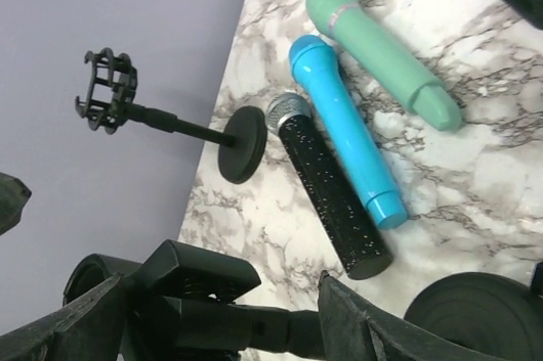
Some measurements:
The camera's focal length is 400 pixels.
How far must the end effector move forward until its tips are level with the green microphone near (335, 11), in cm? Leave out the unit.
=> 32.8
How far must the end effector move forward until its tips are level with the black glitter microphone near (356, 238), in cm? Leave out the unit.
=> 12.5
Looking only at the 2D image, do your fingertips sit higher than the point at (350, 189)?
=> no
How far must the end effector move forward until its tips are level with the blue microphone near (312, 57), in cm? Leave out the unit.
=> 31.3
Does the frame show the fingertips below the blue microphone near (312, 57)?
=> yes
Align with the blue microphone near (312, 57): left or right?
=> right
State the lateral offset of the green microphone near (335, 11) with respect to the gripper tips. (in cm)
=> right 10.1
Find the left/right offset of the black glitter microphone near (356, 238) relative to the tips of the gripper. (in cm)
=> right 10.2
